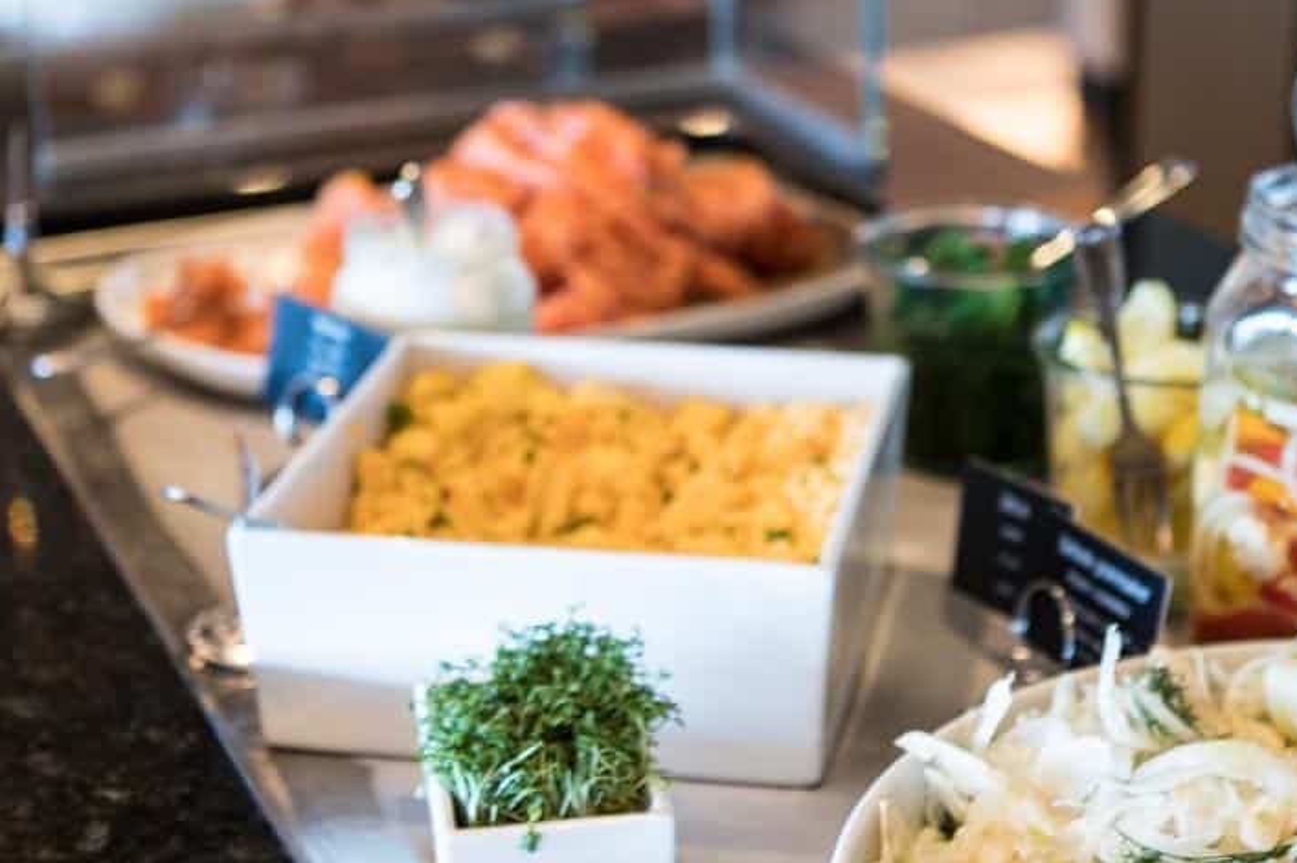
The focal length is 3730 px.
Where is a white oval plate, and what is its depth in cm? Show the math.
Position in the image: (280, 259)
Opposite edges: (94, 298), (855, 298)
Size in pixels = 855 - 94 = 761 px
Real size ~ 37.5 cm
Depth = focal length * real size / size in pixels = 3730 * 37.5 / 761 = 183.8 cm
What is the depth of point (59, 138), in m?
2.067
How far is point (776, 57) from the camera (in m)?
2.257
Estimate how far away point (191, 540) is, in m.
1.640
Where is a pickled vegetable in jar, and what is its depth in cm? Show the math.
Position in the image: (1150, 403)
Opposite edges: (1123, 542), (1130, 287)
Size in pixels = sqrt((1130 - 1123)**2 + (542 - 287)**2) = 255 px
Real size ~ 10.7 cm
Depth = focal length * real size / size in pixels = 3730 * 10.7 / 255 = 156.5 cm
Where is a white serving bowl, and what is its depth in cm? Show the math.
Position in the image: (465, 595)
Opposite edges: (239, 590), (880, 562)
Size in pixels = sqrt((880 - 239)**2 + (590 - 562)**2) = 642 px
Real size ~ 24.6 cm
Depth = focal length * real size / size in pixels = 3730 * 24.6 / 642 = 142.9 cm
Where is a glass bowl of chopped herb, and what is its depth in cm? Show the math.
Position in the image: (969, 325)
Opposite edges: (959, 206), (981, 459)
Size in pixels = sqrt((981 - 959)**2 + (459 - 206)**2) = 254 px
Real size ~ 11.4 cm
Depth = focal length * real size / size in pixels = 3730 * 11.4 / 254 = 167.4 cm
